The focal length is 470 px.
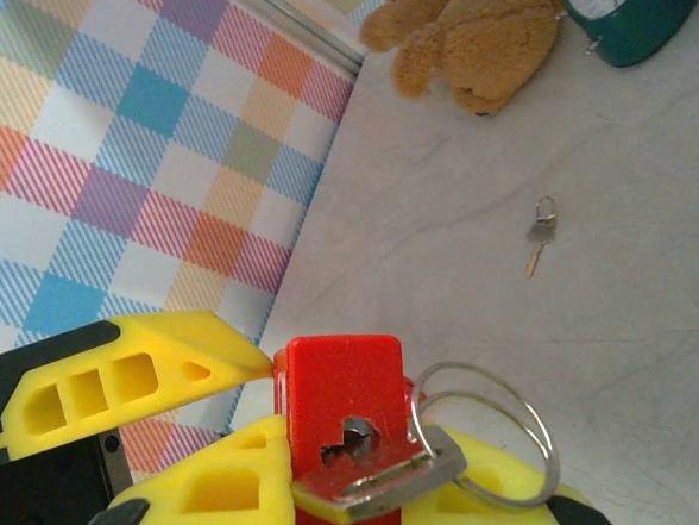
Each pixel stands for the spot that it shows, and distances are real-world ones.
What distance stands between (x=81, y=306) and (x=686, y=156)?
0.747m

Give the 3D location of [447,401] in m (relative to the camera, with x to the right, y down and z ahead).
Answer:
(0.086, 0.123, 0.411)

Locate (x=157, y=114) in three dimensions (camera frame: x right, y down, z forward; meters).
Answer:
(-0.307, -0.236, 0.740)

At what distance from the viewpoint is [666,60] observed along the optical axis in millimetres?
360

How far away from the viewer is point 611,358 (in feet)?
1.019

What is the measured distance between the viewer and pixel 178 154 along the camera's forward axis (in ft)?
2.489

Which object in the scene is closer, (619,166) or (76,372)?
(76,372)

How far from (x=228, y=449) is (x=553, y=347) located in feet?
1.059

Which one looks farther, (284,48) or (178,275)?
(284,48)

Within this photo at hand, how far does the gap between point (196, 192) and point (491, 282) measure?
1.767 ft

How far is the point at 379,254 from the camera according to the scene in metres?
0.584

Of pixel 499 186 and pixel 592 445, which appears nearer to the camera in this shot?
pixel 592 445

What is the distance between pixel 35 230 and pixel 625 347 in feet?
2.405

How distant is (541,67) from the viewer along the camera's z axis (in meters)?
0.470

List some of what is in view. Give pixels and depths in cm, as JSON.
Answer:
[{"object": "red padlock", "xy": [344, 382], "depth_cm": 7.8}]

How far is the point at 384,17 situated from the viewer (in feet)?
1.773

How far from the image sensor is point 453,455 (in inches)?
2.67

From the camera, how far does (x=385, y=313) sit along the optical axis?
53.0 cm
